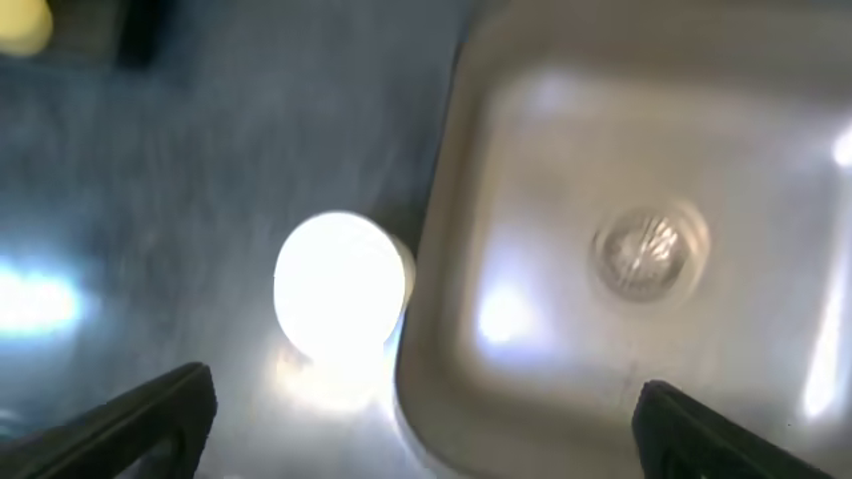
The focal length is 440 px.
1. Tell me how far the end effector's fingertips are from the bright disc near (338, 288). Measure in meters.
Close to 0.141 m.
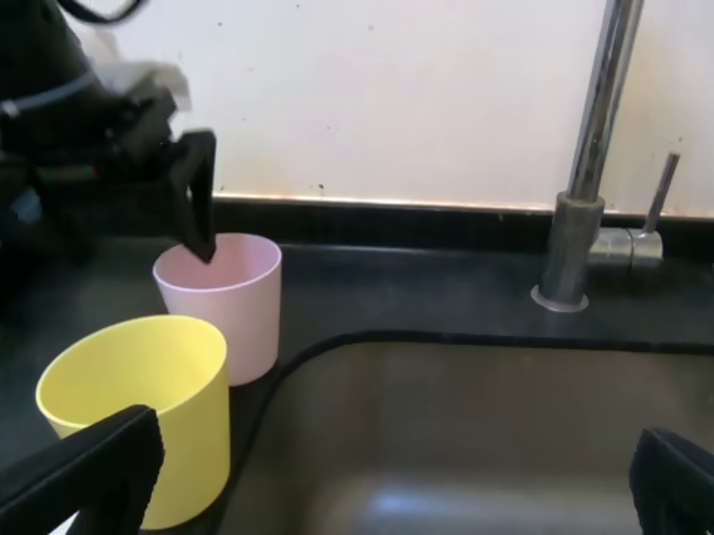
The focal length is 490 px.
2. Tell me how far the end effector's fingertips are from the faucet near (595, 149). Measure in meters.
Close to 0.319 m.
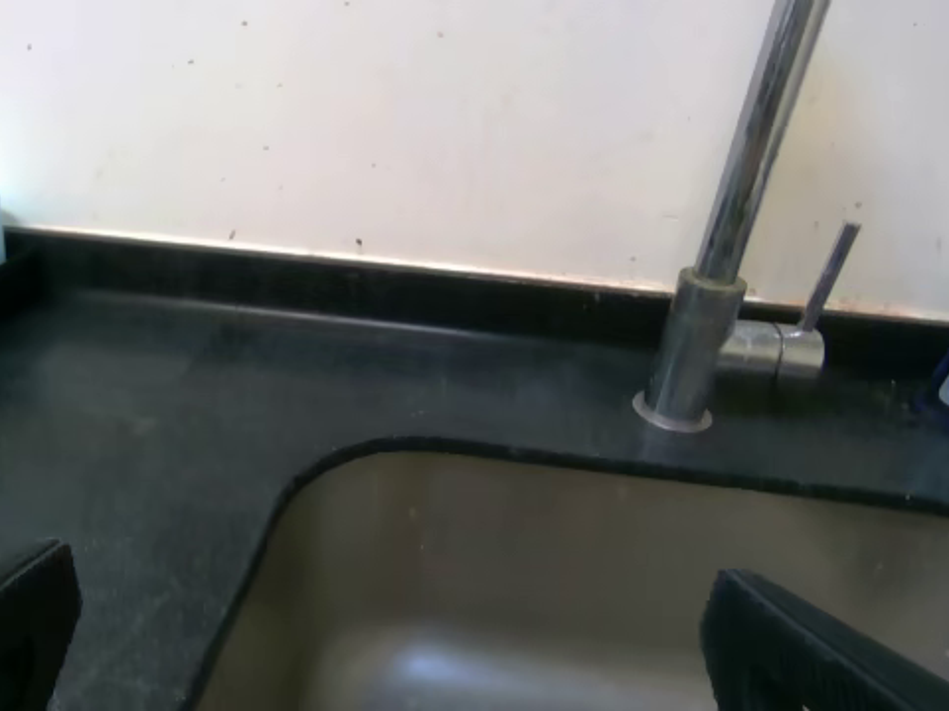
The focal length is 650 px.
3. Tell me how far the end effector's fingertips are from the tap near (740, 220). Measure in meters.
Close to 0.327 m.
